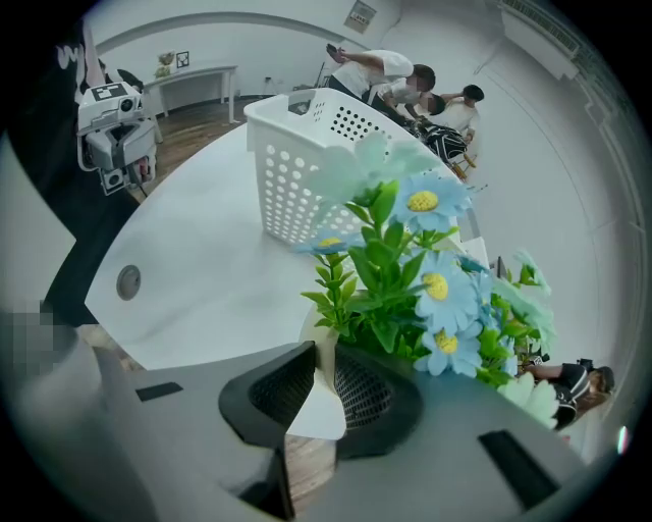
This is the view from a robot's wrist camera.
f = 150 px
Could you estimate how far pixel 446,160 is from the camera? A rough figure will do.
44in
